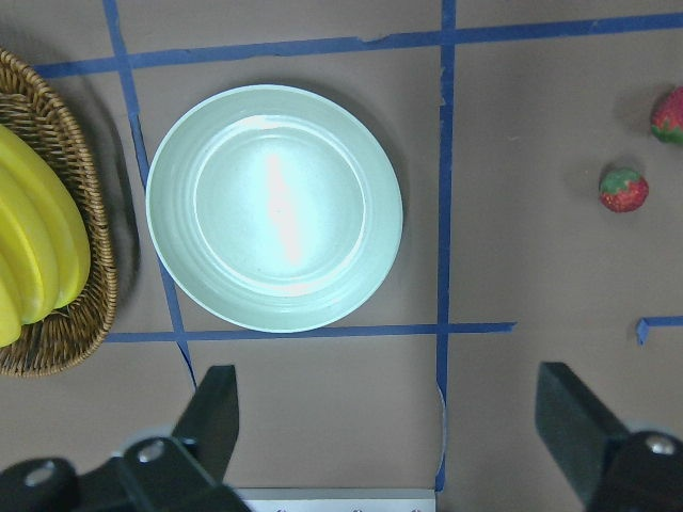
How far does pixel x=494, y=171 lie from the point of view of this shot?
The camera is 38.4 centimeters from pixel x=494, y=171.
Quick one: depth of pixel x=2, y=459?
That's 53.0 centimeters.
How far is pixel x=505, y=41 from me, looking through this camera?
It's 34.8 centimeters away.
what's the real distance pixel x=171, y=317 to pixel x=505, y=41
~35.4 centimeters
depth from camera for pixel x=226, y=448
That's 13.1 centimeters.
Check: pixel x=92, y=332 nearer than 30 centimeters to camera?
no
